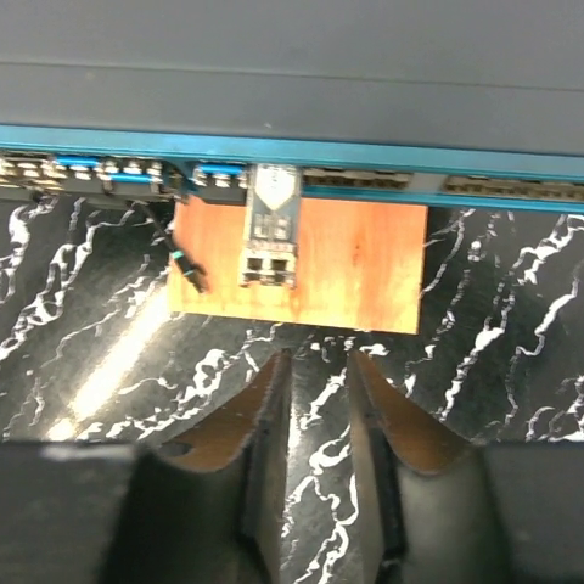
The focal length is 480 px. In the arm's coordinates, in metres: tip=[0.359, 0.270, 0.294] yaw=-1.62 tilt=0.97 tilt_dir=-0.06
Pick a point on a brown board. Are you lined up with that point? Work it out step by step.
Brown board: at (359, 267)
Going straight down, the gripper lands at: (319, 349)
Error right in the image ≈ 0.036 m
Error up in the image ≈ 0.072 m
Image right, in the arm's axes = (cos(yaw), sin(yaw)) = (cos(-1.62), sin(-1.62)) = (-0.049, -0.999)
Image up, in the arm's axes = (-sin(yaw), cos(yaw)) = (0.999, -0.049)
Move = error right × image right + error up × image up = 0.036 × (-0.049, -0.999) + 0.072 × (0.999, -0.049) = (0.070, -0.039) m
Target = tip + move = (0.359, 0.270) + (0.070, -0.039) = (0.429, 0.231) m
Length of the move = √(0.070² + (-0.039)²) = 0.080 m
Lined up (within 0.02 m)? 0.080 ≥ 0.02, so no
